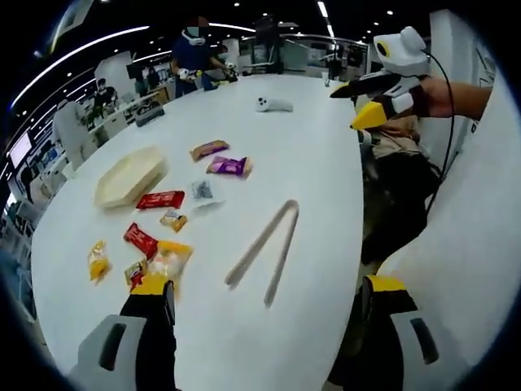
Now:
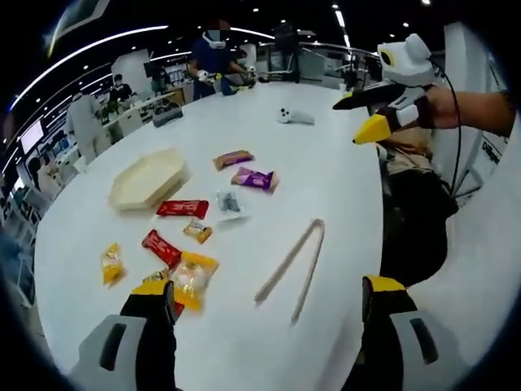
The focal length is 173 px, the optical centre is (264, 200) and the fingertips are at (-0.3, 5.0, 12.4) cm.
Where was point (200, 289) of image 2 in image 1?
[175, 276]
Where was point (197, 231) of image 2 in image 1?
[172, 220]
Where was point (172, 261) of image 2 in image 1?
[149, 250]
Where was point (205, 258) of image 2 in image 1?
[179, 245]
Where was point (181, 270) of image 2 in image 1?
[157, 258]
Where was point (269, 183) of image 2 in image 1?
[242, 169]
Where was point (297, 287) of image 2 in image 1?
[271, 268]
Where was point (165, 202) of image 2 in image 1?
[144, 196]
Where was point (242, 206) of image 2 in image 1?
[214, 192]
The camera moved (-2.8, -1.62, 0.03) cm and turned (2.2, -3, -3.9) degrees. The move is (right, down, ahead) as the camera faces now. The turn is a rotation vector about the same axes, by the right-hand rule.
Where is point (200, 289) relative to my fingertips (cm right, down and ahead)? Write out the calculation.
Same point in image 1: (175, 276)
Lens distortion: too large to triangulate
Depth ≈ 17.6 cm
Right of the camera ≈ -7.7 cm
Down from the camera ≈ 10.6 cm
Offset = (right, down, depth) - fingertips = (-7.7, 10.6, 17.6) - (-0.3, 5.0, 12.4) = (-7.4, 5.6, 5.2) cm
Is that point where the fingertips would close? no
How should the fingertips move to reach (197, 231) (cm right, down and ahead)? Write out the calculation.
Same point in image 1: (172, 220)
Lens distortion: too large to triangulate
Depth ≈ 23.8 cm
Right of the camera ≈ -10.0 cm
Down from the camera ≈ 4.6 cm
Offset = (right, down, depth) - fingertips = (-10.0, 4.6, 23.8) - (-0.3, 5.0, 12.4) = (-9.7, -0.4, 11.4) cm
Is that point where the fingertips would close? no
